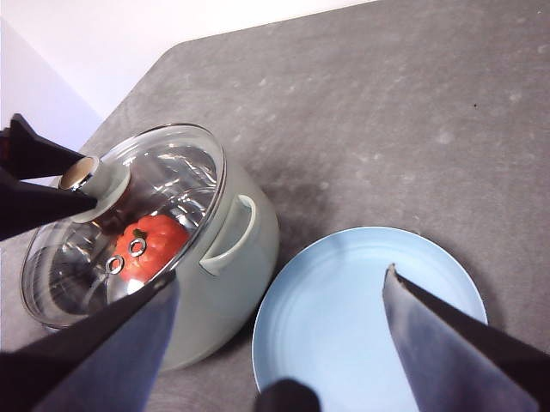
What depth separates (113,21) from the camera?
40.60 inches

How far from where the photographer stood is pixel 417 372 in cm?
10.6

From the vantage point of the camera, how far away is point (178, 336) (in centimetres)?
34.0

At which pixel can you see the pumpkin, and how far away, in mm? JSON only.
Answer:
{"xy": [150, 241], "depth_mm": 383}

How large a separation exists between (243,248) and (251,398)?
15.2 cm

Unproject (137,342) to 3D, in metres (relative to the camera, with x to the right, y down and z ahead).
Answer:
(-0.036, 0.035, 0.098)

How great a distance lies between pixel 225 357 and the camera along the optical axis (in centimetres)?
39.7

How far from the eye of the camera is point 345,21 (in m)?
0.695

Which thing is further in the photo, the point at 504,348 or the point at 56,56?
the point at 56,56

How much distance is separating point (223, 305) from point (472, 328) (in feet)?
0.938

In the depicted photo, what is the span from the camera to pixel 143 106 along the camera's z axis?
0.864m

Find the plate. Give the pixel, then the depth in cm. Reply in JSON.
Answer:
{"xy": [361, 318], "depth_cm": 35.5}

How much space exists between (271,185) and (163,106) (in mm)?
420

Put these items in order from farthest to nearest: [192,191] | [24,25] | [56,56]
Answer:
[56,56] > [24,25] > [192,191]

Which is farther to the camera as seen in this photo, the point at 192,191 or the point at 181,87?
the point at 181,87

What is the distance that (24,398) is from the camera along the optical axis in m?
0.061

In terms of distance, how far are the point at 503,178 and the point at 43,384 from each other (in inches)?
15.98

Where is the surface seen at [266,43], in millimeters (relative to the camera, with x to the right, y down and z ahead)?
(-30, -326, 782)

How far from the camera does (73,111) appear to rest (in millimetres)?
1356
